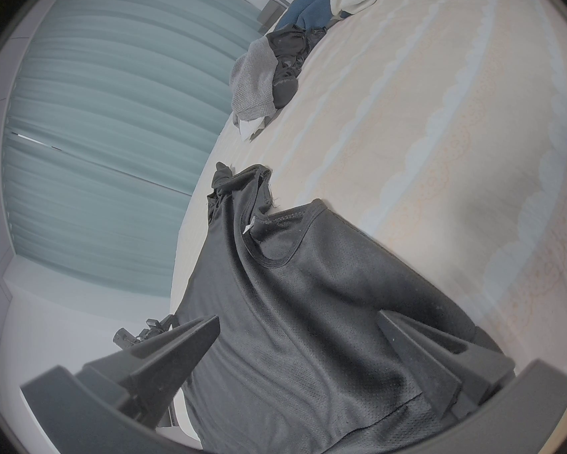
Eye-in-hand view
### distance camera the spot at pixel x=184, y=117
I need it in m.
approx. 1.148 meters

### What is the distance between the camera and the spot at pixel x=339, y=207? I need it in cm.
approx. 12.9 centimeters

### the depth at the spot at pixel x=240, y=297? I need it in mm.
approx. 207 millimeters

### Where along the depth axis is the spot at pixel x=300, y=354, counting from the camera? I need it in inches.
approx. 4.4 inches

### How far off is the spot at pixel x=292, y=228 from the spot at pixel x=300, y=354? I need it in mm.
approx. 106 millimeters

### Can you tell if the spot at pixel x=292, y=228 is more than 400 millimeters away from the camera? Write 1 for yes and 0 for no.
0

